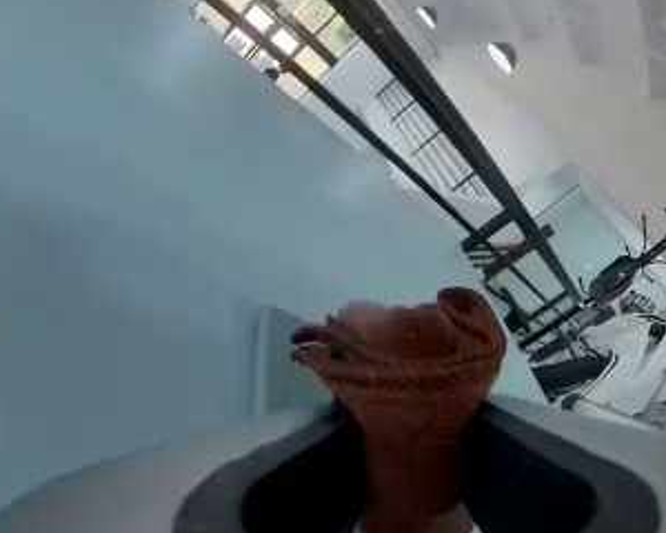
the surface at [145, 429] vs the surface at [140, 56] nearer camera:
surface at [145, 429]
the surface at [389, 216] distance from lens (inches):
27
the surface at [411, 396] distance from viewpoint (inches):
3
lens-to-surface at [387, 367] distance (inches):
3
